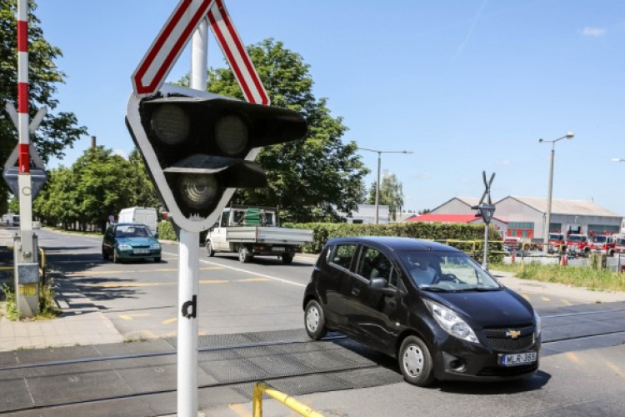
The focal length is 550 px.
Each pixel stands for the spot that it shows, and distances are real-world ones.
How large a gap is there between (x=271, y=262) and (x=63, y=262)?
27.5 feet

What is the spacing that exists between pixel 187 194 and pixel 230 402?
3849 mm

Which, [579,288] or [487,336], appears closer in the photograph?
[487,336]

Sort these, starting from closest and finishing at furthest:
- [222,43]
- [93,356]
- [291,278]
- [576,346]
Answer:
[222,43]
[93,356]
[576,346]
[291,278]

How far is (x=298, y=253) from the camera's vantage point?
105 ft

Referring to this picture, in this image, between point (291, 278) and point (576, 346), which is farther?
point (291, 278)

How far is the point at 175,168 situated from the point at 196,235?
0.33m

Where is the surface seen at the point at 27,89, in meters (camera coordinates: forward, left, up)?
(8.95, 4.64, 1.93)

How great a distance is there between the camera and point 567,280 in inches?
751

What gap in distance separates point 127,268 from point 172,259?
16.3 ft

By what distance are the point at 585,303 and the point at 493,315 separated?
31.5 feet

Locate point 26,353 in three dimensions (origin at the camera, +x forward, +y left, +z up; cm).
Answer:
(716, 372, -188)

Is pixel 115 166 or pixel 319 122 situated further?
pixel 115 166

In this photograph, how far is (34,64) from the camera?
20469 mm

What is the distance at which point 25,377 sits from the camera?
6152 mm

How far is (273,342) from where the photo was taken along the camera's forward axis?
8.25 metres

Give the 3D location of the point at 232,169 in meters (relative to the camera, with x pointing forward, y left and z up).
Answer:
(2.30, 0.34, 0.16)

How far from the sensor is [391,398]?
583cm

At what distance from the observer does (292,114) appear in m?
2.58

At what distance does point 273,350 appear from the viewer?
7.75m

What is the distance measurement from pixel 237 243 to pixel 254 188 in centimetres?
2096

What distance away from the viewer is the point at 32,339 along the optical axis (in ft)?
25.9

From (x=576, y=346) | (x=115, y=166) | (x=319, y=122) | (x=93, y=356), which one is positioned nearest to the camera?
(x=93, y=356)
